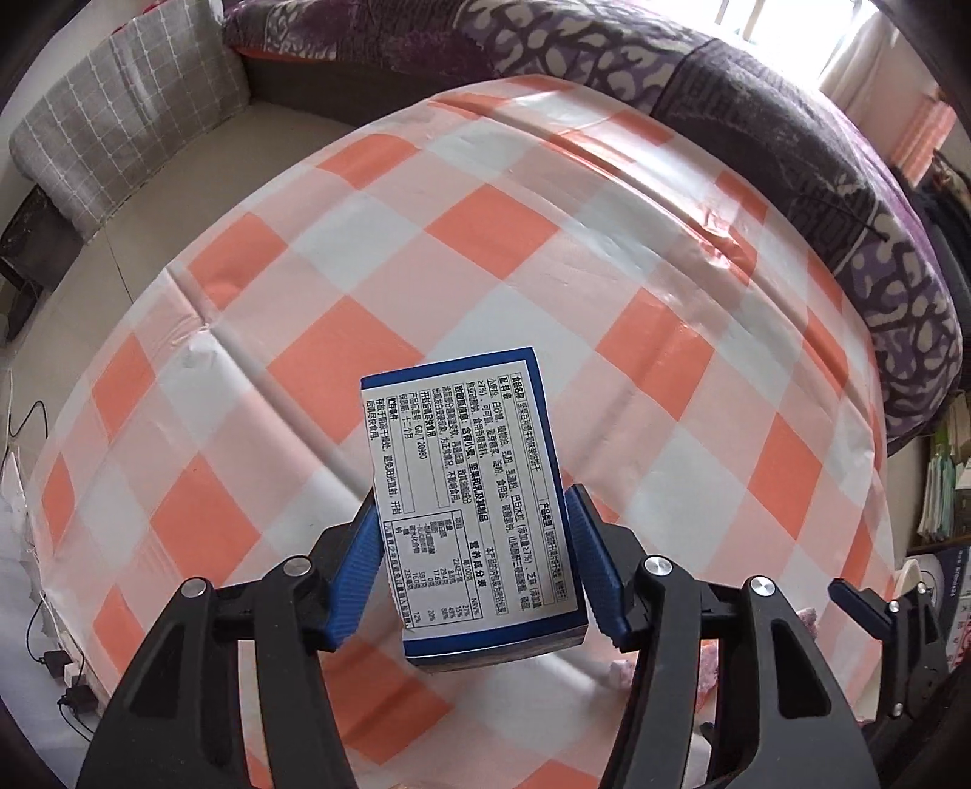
Do you know how wide the white printed label is? In m, please. Leave out the unit.
Answer:
0.050
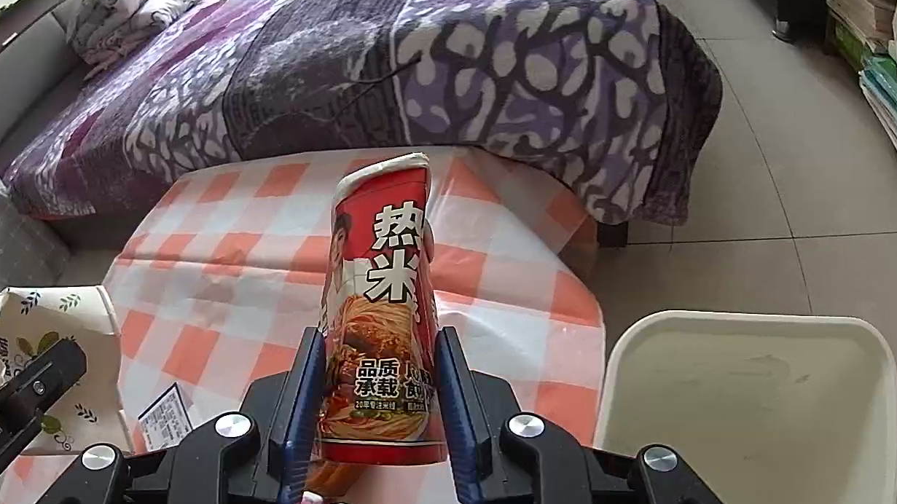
Do you know how wide the flattened red noodle cup is? In m, please. Leave out the unit.
Answer:
0.030
